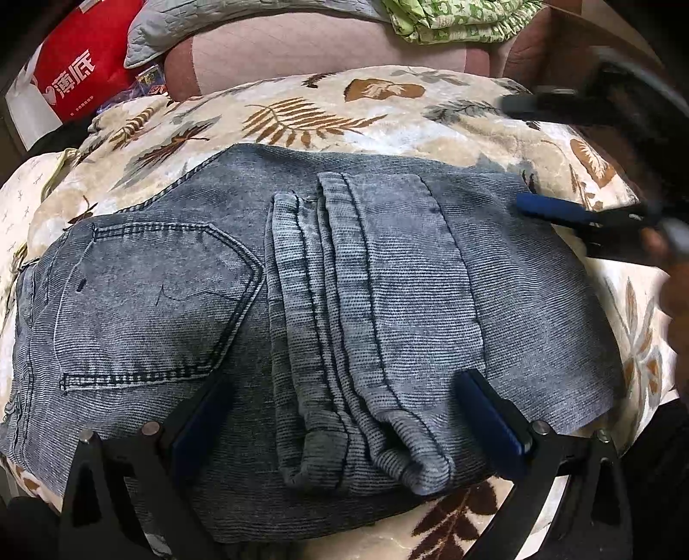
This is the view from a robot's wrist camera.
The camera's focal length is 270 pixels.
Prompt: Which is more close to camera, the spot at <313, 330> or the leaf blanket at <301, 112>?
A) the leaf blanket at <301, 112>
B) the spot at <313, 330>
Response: B

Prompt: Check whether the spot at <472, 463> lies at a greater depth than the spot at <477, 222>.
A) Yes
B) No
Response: B

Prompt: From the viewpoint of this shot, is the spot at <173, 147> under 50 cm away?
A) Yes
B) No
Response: A

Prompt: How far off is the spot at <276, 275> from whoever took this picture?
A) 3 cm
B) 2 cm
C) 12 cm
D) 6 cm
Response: C

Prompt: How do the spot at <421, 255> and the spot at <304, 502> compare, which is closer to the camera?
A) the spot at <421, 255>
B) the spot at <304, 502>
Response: B

